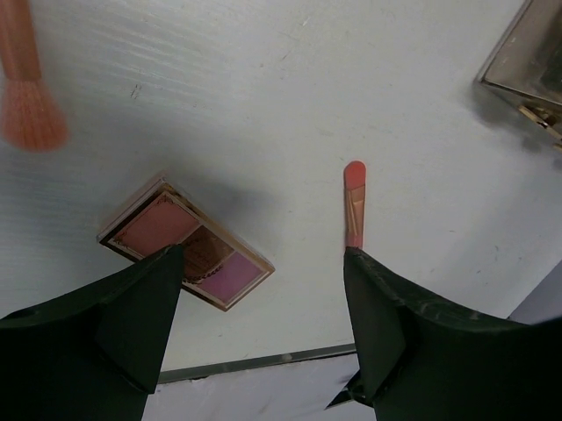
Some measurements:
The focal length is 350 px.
Q1. Still short of the coral-pink brush at (33, 126) after the jaws advance 0.5 in straight ahead?
A1. yep

Q2. How much lateral travel brings the tool tip in line with the pink-brown palette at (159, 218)? Give it in inches. Digits only. Positive means right.
A2. -2.1

Q3. Is the coral-pink brush at (33, 126) positioned to the left or right of the gripper in this frame?
A3. left

